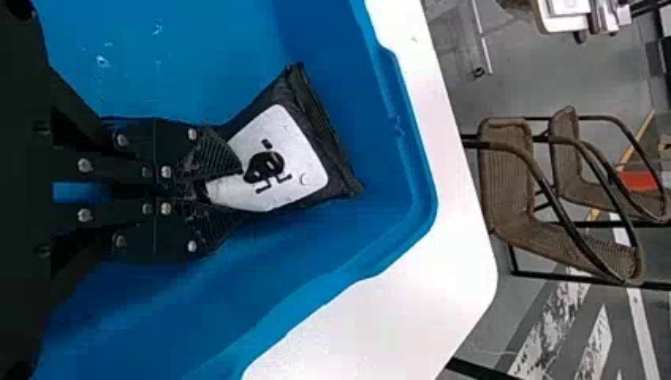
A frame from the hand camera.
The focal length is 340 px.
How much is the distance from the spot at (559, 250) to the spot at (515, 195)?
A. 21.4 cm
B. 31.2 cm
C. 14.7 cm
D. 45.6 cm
A. 21.4 cm
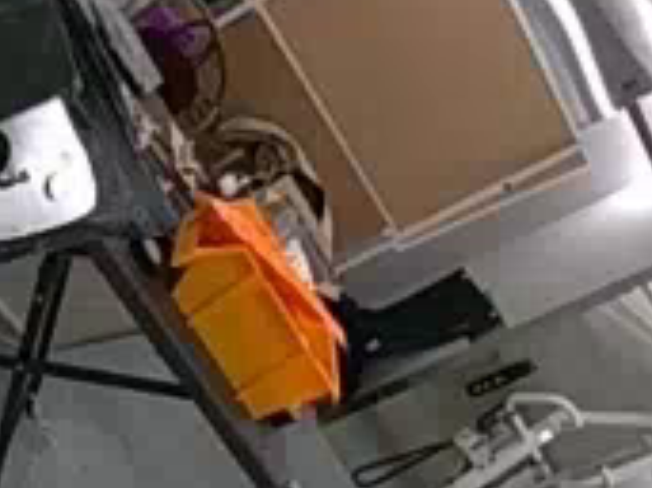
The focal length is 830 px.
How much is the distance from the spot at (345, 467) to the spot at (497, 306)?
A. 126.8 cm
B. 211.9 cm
A. 126.8 cm
